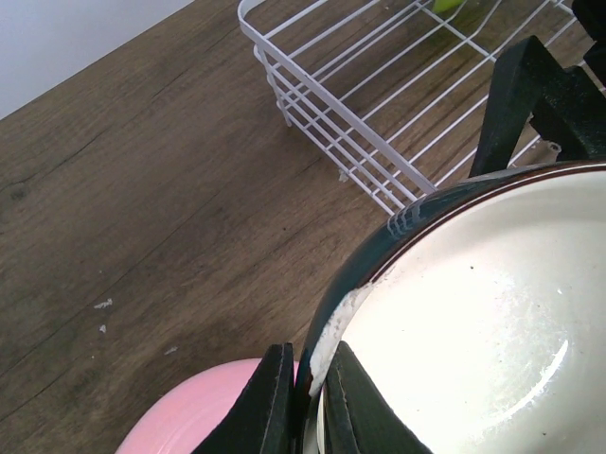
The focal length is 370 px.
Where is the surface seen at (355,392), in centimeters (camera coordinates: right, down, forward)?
(0.9, 2.9, 6.5)

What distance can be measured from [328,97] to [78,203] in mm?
254

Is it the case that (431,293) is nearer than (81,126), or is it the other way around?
(431,293)

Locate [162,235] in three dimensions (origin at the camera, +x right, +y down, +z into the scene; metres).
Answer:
(-0.127, 0.004, 0.326)

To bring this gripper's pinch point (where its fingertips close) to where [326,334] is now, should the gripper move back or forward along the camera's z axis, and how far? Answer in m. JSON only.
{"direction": "back", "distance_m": 0.021}

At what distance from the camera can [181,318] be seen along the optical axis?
300 millimetres

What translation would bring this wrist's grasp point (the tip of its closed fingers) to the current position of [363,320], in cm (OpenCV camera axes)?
(1.5, -1.0, 0.6)

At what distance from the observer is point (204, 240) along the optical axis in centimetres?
32.3

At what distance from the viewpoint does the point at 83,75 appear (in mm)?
395

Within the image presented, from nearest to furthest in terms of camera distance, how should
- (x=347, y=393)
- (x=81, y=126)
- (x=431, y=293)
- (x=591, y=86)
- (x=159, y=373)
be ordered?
(x=347, y=393), (x=431, y=293), (x=591, y=86), (x=159, y=373), (x=81, y=126)

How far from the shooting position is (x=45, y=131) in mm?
369

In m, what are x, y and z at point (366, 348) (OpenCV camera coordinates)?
(0.017, 0.033, 0.105)

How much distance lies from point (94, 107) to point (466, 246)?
40.3 centimetres

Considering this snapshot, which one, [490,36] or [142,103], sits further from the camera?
[490,36]

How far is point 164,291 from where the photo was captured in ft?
1.009

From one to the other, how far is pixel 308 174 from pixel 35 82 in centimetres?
29.8

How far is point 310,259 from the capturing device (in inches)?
12.43

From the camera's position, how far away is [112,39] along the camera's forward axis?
40.0 centimetres

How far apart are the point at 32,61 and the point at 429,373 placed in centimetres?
44.7

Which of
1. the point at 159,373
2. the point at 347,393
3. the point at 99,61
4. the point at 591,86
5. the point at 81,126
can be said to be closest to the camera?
the point at 347,393

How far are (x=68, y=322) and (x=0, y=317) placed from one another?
2.27 inches

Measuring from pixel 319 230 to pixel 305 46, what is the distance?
210mm

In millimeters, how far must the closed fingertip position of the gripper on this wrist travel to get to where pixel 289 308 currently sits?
209

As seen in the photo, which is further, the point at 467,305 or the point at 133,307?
the point at 133,307

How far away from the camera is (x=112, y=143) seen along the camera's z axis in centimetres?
36.3

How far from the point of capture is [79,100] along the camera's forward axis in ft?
1.255

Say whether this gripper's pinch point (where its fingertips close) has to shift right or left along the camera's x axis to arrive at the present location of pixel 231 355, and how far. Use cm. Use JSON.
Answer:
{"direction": "left", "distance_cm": 5.9}
